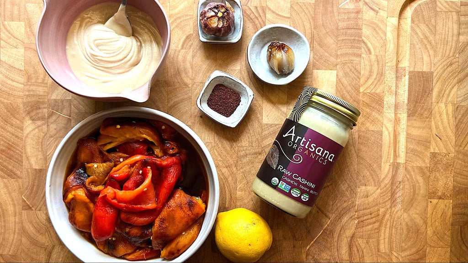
**Question:** How long is the gold jar lid, as best you can tell, in centimetres?
**Answer:** Roughly 5.9 cm

**Question:** What depth would a depth sensor at the camera report for the yellow lemon, in centimetres?
**Answer:** Roughly 57.7 cm

**Question:** Width of the light grey bowl located at <263, 46> please. Use centimetres.
**Answer:** Roughly 7.7 cm

**Question:** More than 10 cm wide: is that true of the yellow lemon? Reply YES or NO.
**Answer:** NO

